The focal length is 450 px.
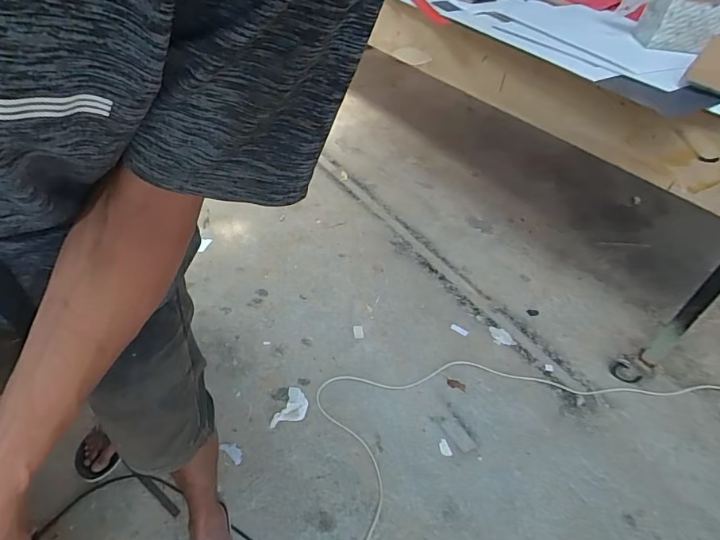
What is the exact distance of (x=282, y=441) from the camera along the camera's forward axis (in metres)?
1.155

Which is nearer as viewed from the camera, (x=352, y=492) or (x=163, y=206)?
(x=163, y=206)

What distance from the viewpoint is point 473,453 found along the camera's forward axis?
3.896 feet

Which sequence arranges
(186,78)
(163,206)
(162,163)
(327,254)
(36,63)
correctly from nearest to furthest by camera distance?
1. (36,63)
2. (186,78)
3. (162,163)
4. (163,206)
5. (327,254)

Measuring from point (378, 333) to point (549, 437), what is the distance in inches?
21.43

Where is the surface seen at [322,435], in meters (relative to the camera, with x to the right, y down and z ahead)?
(-0.103, 0.438, 1.184)

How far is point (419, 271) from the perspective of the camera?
1716 mm

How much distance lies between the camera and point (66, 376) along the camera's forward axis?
31.1 cm

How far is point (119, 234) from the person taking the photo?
295 mm

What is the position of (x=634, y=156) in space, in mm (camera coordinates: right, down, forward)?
(629, -264, 1113)

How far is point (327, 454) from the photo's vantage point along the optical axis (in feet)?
3.771

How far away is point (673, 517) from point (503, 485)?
1.234 feet

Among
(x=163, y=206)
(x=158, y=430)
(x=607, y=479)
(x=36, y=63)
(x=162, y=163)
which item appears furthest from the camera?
(x=607, y=479)

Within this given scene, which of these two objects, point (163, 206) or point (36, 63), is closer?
point (36, 63)

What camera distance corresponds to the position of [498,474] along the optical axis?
1.151 m

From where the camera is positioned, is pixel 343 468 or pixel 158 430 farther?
pixel 343 468

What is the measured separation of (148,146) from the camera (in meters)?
0.245

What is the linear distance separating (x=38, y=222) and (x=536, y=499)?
3.949ft

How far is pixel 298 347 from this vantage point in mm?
1370

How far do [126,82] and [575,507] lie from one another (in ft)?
4.240

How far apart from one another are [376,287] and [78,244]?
1325mm

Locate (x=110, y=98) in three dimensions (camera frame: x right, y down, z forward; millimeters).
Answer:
(-115, -79, 197)

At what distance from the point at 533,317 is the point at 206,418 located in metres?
1.189
